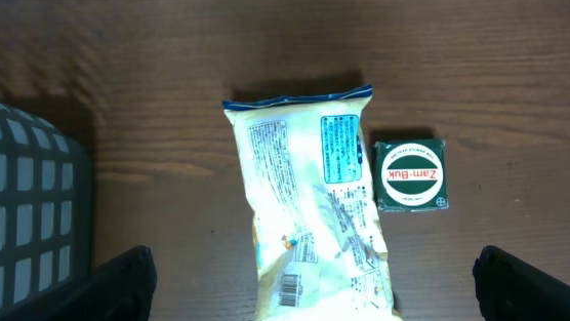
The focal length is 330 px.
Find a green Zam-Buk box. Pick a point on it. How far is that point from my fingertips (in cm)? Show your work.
Where the fingertips would meet: pixel (308, 266), depth ≈ 9.5 cm
Green Zam-Buk box: pixel (410, 174), depth ≈ 29.7 cm
Ahead = object depth − fingertip depth = 29.7 − 9.5 = 20.2 cm
Right of the fingertips ≈ 8.9 cm
Down from the fingertips ≈ -1.0 cm
Straight-line distance = √(ahead² + right² + down²) = √(20.2² + 8.9² + (-1.0)²) = 22.1 cm
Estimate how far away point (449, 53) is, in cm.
33.5
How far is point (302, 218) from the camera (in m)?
0.277
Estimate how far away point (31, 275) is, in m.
0.224
